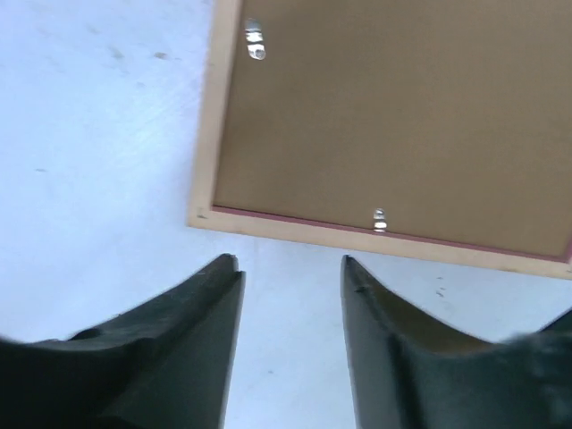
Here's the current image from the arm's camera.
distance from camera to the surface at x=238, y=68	26.4 centimeters
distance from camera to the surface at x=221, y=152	28.1 centimeters
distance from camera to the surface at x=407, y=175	30.2 centimeters
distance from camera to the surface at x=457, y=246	32.7 centimeters
